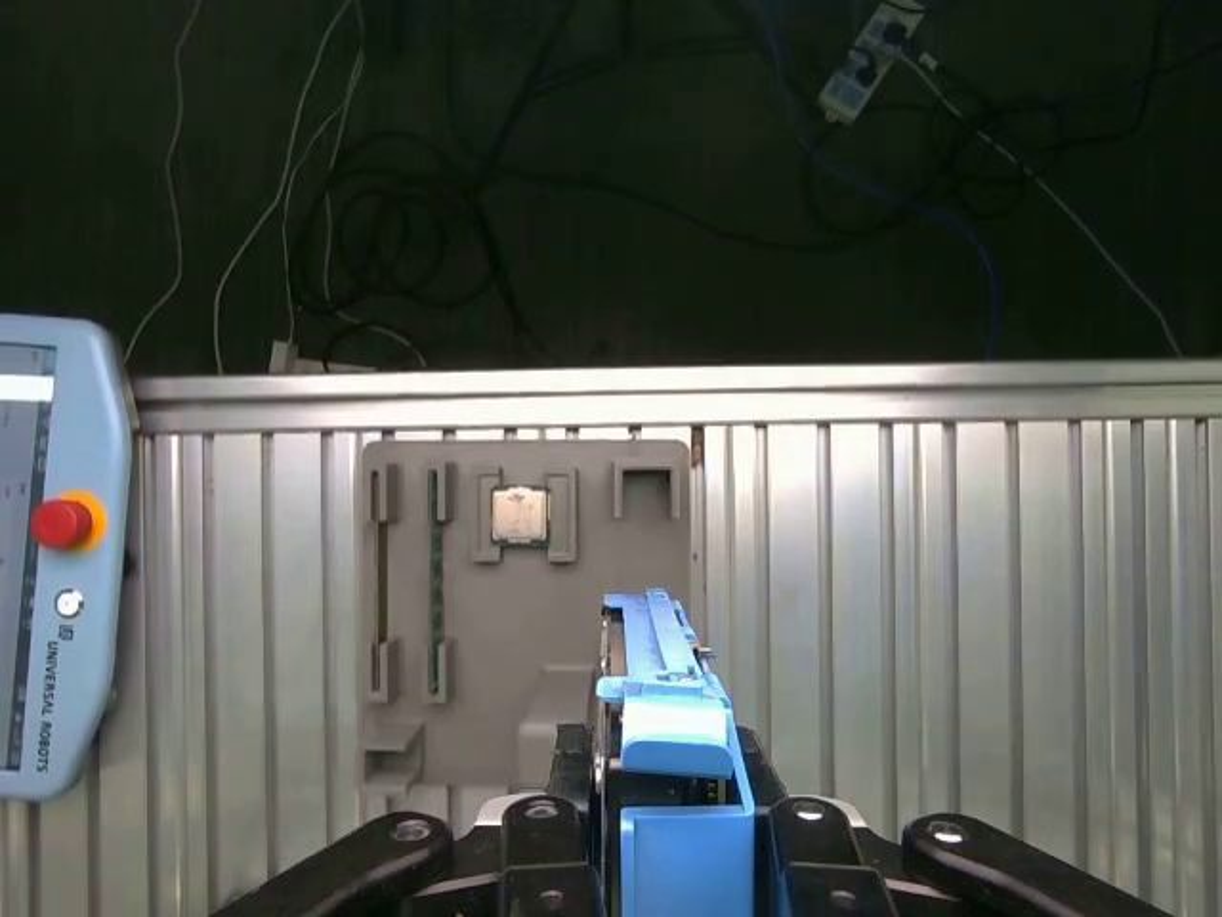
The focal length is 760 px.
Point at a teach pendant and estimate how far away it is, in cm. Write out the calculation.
Position in the image: (48, 593)
Opposite edges: (67, 319), (67, 788)
Apparent size = 788 - 319 = 469 px
Actual size ~ 28.7 cm
Depth = focal length * actual size / apparent size = 760 * 28.7 / 469 = 46.5 cm
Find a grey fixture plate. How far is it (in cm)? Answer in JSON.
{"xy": [573, 660], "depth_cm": 47.4}
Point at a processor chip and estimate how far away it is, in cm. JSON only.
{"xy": [520, 516], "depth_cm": 46.5}
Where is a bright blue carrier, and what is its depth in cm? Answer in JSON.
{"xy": [659, 717], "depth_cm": 12.7}
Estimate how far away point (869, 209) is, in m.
1.313
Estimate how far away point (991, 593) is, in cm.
48.0
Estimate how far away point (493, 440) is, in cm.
47.9
